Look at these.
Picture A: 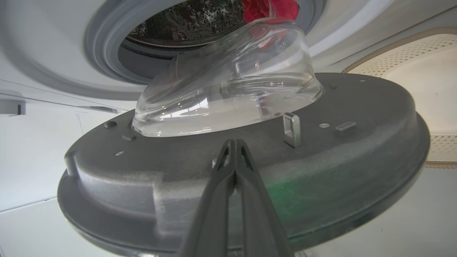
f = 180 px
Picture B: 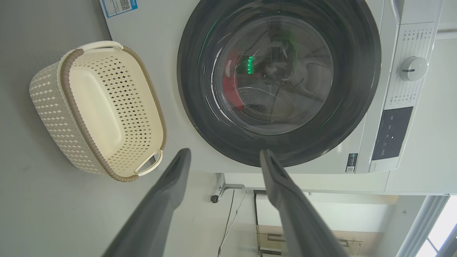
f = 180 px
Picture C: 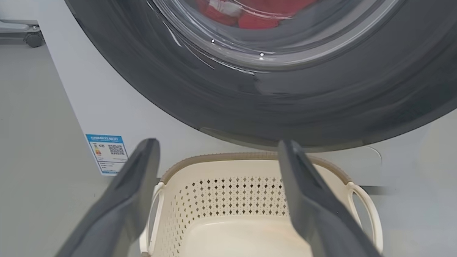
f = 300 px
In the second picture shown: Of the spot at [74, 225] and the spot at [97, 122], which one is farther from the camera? The spot at [97, 122]
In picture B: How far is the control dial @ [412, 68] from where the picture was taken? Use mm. 339 mm
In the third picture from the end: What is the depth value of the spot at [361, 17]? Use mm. 217 mm
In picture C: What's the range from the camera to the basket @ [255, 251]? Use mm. 484 mm
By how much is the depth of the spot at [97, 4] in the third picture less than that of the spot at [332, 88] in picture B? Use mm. 66 mm
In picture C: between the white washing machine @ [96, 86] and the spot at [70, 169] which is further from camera The spot at [70, 169]
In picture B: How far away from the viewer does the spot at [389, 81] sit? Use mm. 367 mm
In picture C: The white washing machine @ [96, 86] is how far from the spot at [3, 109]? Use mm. 456 mm
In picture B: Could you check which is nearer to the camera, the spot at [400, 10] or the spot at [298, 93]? The spot at [400, 10]
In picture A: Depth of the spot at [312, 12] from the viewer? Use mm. 214 mm
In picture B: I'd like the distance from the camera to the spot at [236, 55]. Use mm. 470 mm
